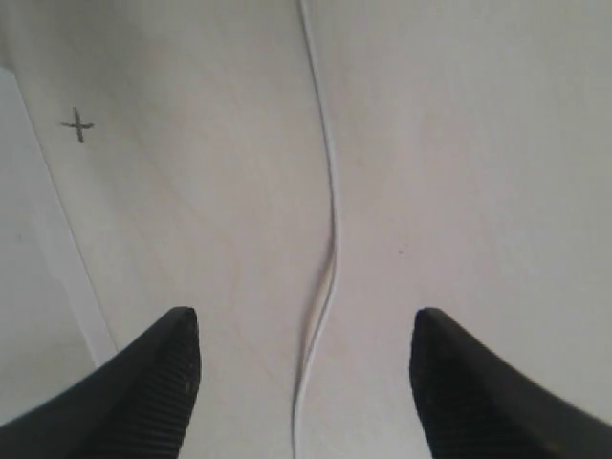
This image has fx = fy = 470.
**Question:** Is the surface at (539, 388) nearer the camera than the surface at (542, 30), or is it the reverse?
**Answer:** The surface at (539, 388)

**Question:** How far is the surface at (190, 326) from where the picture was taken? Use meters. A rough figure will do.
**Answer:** 0.11 m

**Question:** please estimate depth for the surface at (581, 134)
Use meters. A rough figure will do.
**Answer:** 0.16 m

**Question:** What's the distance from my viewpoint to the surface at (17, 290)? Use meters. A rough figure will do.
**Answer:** 0.15 m

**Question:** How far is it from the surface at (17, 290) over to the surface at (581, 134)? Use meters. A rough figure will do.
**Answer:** 0.19 m

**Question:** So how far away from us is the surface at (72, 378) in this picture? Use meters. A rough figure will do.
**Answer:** 0.16 m

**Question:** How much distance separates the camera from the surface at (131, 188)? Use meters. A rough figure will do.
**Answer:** 0.15 m

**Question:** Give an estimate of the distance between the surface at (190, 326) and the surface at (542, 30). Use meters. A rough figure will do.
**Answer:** 0.14 m

